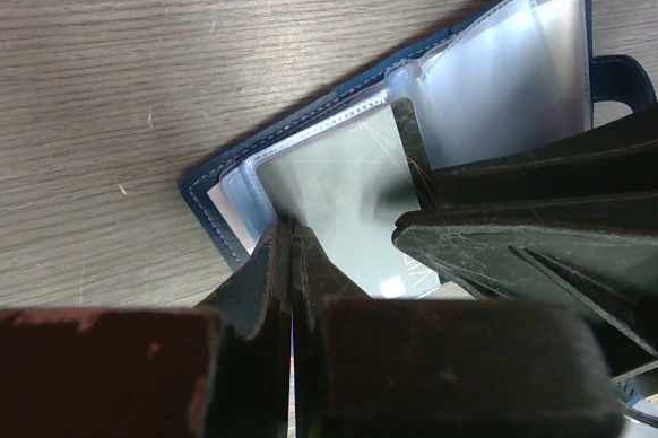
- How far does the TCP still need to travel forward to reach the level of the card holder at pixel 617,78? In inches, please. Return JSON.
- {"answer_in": 2.3}
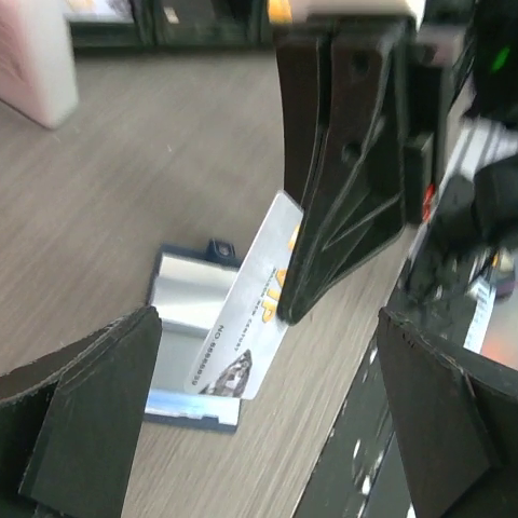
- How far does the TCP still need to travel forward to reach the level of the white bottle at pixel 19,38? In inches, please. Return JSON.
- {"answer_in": 9.5}
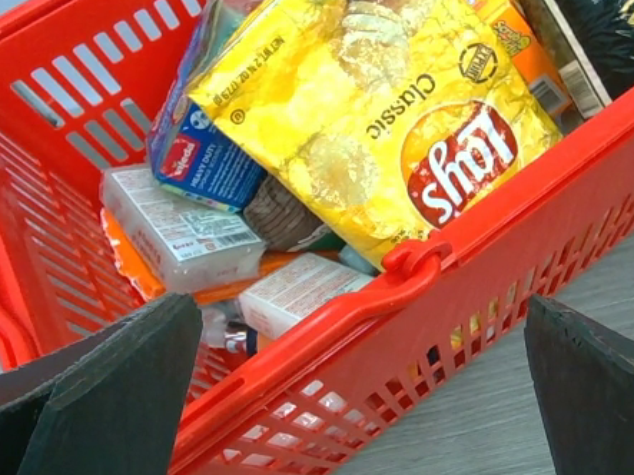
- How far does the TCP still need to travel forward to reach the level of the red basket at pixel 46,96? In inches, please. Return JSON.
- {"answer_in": 9.2}
